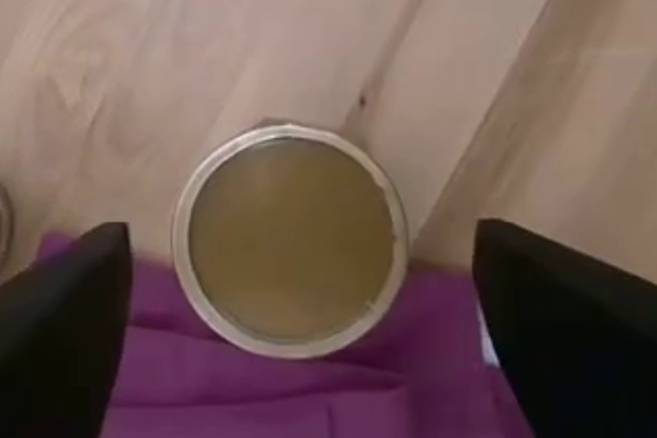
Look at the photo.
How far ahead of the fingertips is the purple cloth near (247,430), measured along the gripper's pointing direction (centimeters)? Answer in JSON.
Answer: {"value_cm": 9.5}
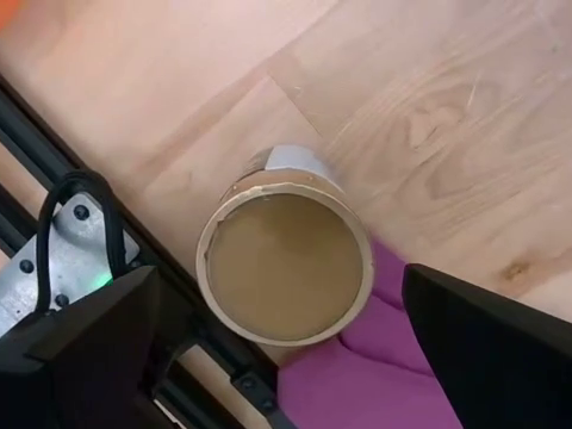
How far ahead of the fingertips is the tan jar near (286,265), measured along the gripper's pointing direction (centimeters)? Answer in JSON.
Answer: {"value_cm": 2.0}
